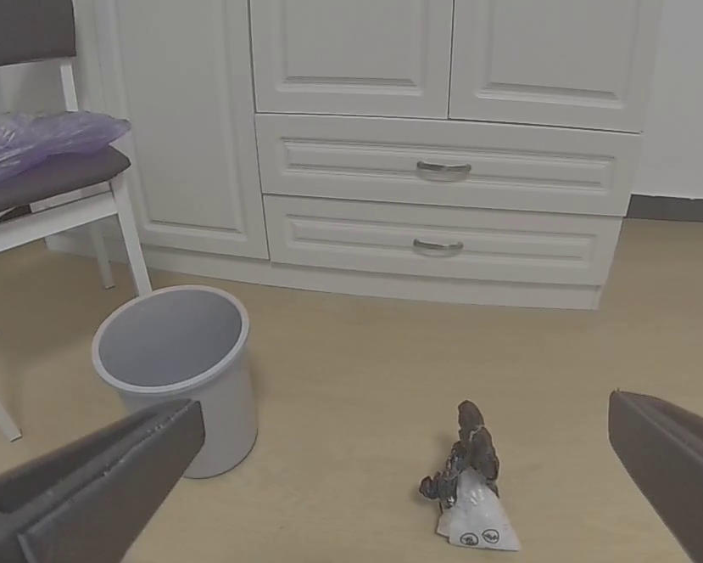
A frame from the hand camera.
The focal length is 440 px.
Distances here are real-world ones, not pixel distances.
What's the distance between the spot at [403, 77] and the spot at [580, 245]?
approx. 21 in
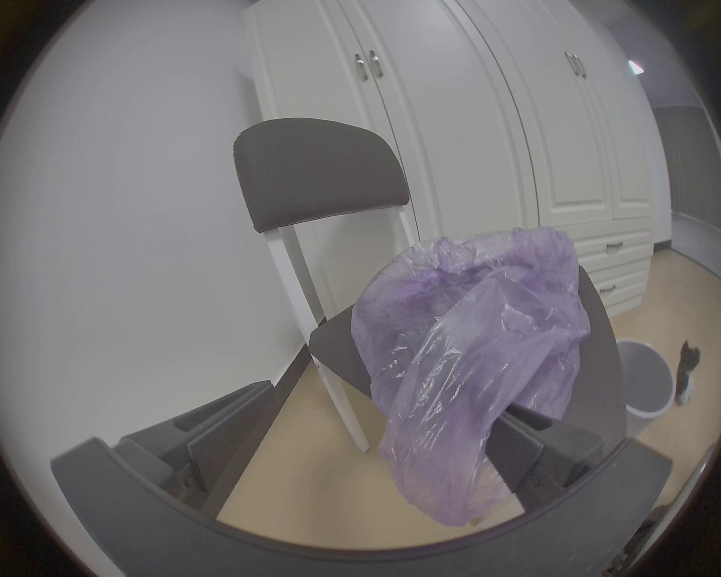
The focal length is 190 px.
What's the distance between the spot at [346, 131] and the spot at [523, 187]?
approx. 21 in
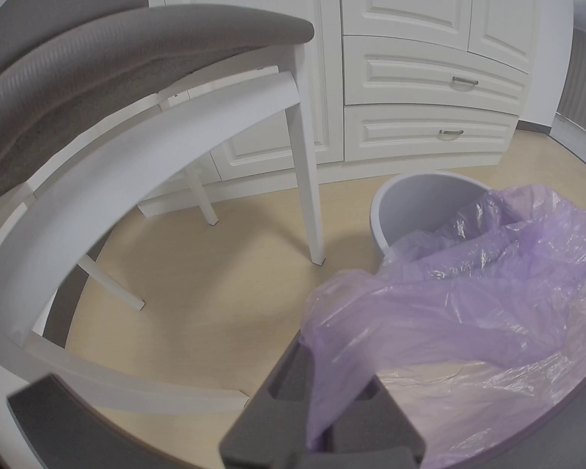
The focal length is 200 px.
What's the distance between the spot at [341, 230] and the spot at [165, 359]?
approx. 21 in
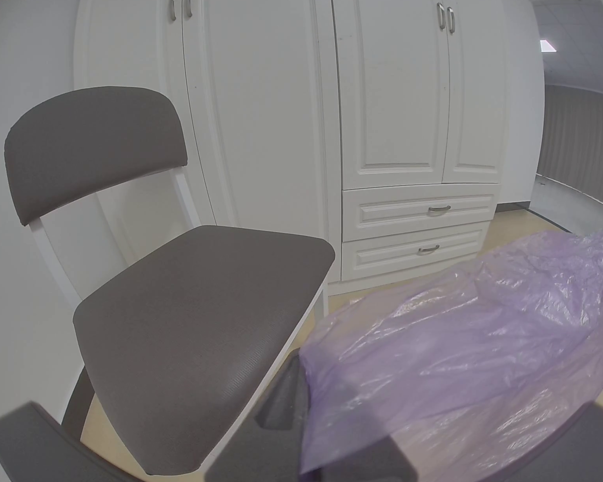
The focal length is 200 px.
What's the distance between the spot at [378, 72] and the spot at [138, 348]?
approx. 30 in
